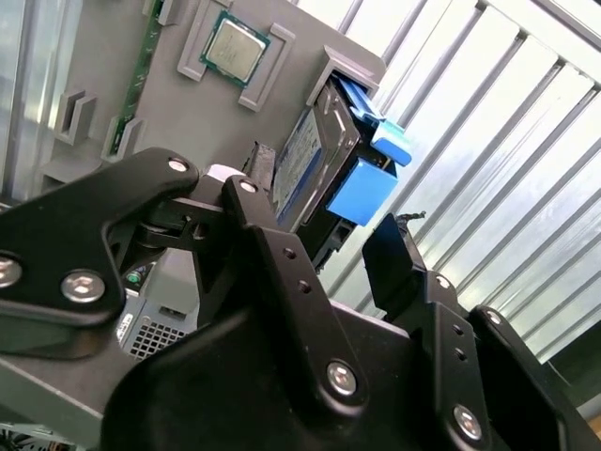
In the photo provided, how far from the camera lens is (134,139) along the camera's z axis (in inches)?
11.55

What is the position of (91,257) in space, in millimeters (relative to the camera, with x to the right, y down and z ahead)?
(-38, 6, 67)

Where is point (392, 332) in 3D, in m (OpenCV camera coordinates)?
(0.022, 0.026, 0.090)

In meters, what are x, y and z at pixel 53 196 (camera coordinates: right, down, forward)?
(-0.050, -0.005, 0.075)

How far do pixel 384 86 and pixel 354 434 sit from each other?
0.274 metres

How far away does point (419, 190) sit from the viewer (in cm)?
33.5

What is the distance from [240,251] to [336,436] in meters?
0.049

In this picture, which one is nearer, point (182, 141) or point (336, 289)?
point (182, 141)

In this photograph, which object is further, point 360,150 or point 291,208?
point 291,208

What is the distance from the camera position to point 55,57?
0.899ft

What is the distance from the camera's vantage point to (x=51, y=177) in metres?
0.285

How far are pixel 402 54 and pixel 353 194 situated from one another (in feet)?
0.576

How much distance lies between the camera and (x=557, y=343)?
1.448ft

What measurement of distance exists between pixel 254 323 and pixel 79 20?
283 mm

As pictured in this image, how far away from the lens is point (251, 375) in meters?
0.064

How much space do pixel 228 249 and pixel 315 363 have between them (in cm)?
5.1

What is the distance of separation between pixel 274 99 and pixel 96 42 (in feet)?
0.434

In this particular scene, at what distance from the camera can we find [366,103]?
20.2cm

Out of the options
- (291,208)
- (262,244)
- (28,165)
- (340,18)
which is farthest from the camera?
(28,165)

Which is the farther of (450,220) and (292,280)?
(450,220)

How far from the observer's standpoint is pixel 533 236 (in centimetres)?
36.2

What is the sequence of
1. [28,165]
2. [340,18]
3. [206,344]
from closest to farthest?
[206,344] → [340,18] → [28,165]

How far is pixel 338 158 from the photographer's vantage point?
0.159 m
